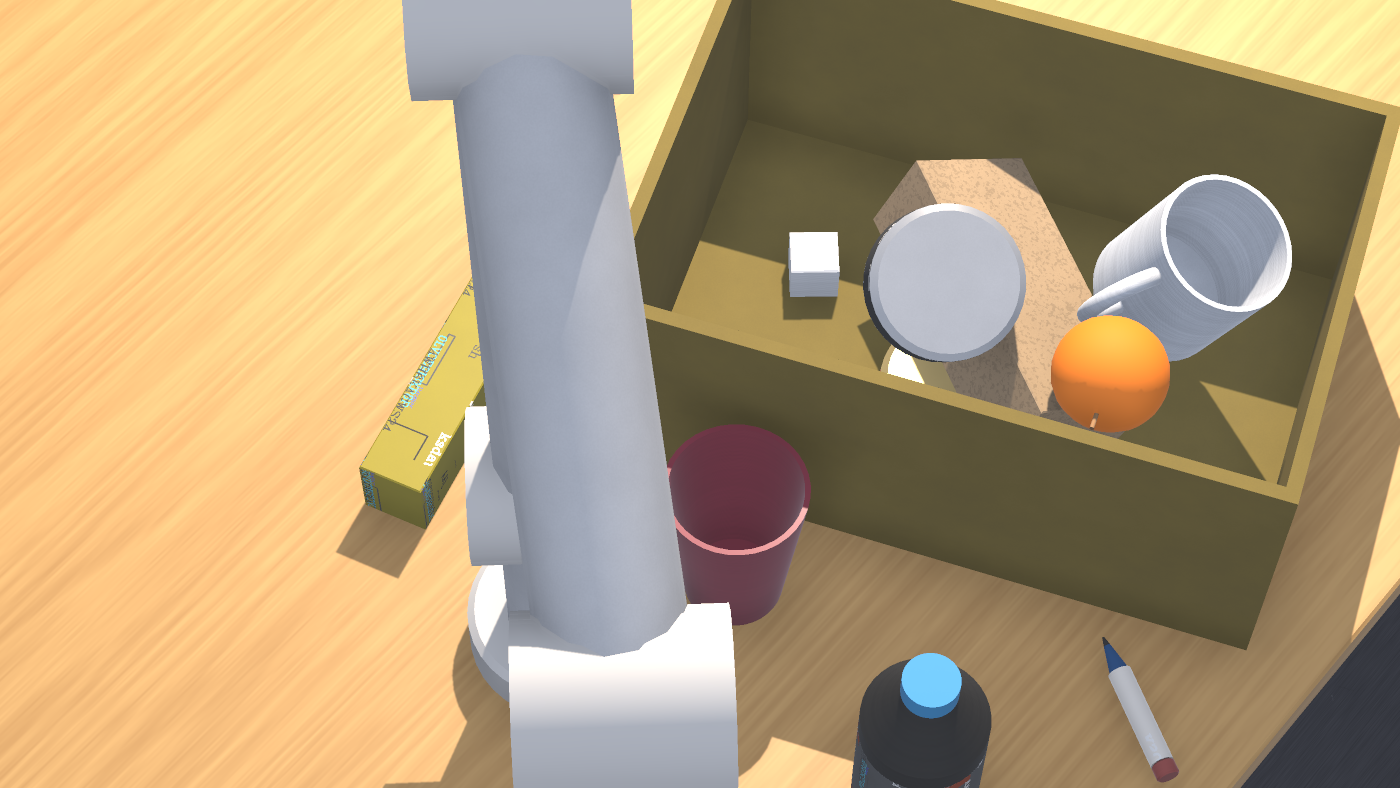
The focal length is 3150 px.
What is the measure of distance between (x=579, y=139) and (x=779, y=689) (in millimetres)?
586

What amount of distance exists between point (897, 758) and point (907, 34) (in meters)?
0.44

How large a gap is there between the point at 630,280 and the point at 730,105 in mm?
634

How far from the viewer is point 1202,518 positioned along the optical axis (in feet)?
5.38

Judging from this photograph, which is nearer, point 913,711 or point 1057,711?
point 913,711

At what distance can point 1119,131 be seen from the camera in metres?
1.81

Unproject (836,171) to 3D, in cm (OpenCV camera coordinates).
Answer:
(8.2, -13.4, 190.2)

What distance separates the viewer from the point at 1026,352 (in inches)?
67.58

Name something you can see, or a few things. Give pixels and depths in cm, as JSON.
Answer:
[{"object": "bottle", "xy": [922, 727], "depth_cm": 158.2}, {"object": "block", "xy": [813, 264], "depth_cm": 183.5}]

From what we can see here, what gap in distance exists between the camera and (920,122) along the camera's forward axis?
6.121 feet

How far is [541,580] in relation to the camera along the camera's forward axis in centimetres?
122.8

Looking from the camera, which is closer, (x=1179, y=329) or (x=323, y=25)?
(x=1179, y=329)

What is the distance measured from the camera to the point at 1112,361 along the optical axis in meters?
1.66

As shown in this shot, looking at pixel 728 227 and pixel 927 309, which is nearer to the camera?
pixel 927 309

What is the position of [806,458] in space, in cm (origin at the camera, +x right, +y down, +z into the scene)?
(5.8, 3.5, 172.3)

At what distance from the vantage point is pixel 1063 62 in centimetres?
177.3

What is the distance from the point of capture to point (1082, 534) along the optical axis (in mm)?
1695

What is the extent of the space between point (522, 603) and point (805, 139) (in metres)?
0.40
